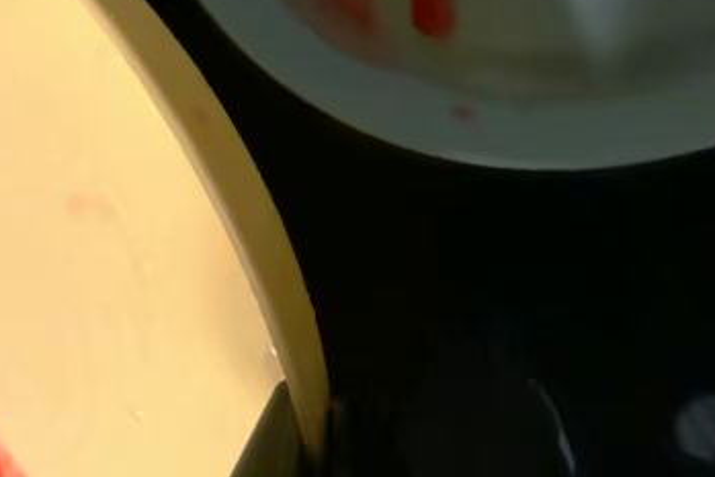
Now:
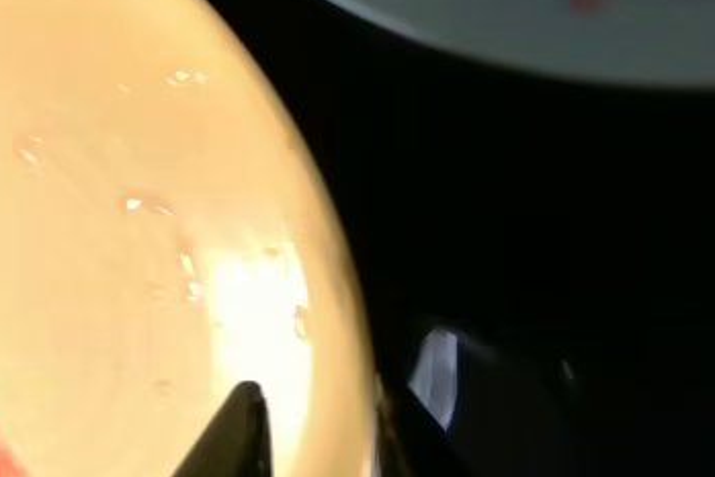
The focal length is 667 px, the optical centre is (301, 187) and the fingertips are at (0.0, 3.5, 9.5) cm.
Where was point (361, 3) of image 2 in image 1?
[325, 105]
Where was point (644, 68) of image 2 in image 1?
[502, 157]
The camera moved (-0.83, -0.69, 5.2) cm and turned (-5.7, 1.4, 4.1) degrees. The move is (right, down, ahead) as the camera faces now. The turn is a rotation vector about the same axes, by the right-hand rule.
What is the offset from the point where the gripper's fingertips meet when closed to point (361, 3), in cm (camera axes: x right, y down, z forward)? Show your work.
Same point in image 1: (325, 105)
Lens distortion: small
Corrected for the turn = (325, 105) rotated by (5.7, -1.4, -4.1) degrees = (301, 36)
Parallax in x = 301 − 361 = -60 px
Pixels from centre = 301 − 301 = 0 px
Depth = (focal length × move right − pixels from centre × move ahead) / parallax = (667 × (-0.83) − 0 × 5.2) / (-60) = (-553.61 − 0) / (-60) = -553.61 / (-60) = 9.2 cm
Right of the camera = (x − centre x) × depth / focal length = (361 − 301) × 9.2 / 667 = 0.8 cm
Down from the camera = (y − centre y) × depth / focal length = (3 − 187) × 9.2 / 667 = -2.5 cm
From the fingertips = (right, down, depth) − fingertips = (0.8, -2.5, 9.2) − (0.0, 3.5, 9.5) = (0.8, -6.0, -0.3) cm
Between the fingers? no
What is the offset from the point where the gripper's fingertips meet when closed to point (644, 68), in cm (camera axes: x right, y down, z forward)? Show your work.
Same point in image 1: (502, 157)
Lens distortion: small
Corrected for the turn = (502, 157) rotated by (5.7, -1.4, -4.1) degrees = (481, 77)
Parallax in x = 481 − 644 = -163 px
Pixels from centre = 481 − 301 = 180 px
Depth = (focal length × move right − pixels from centre × move ahead) / parallax = (667 × (-0.83) − 180 × 5.2) / (-163) = (-553.61 − 936) / (-163) = -1489.61 / (-163) = 9.1 cm
Right of the camera = (x − centre x) × depth / focal length = (644 − 301) × 9.1 / 667 = 4.7 cm
Down from the camera = (y − centre y) × depth / focal length = (68 − 187) × 9.1 / 667 = -1.6 cm
From the fingertips = (right, down, depth) − fingertips = (4.7, -1.6, 9.1) − (0.0, 3.5, 9.5) = (4.7, -5.1, -0.4) cm
Between the fingers? no
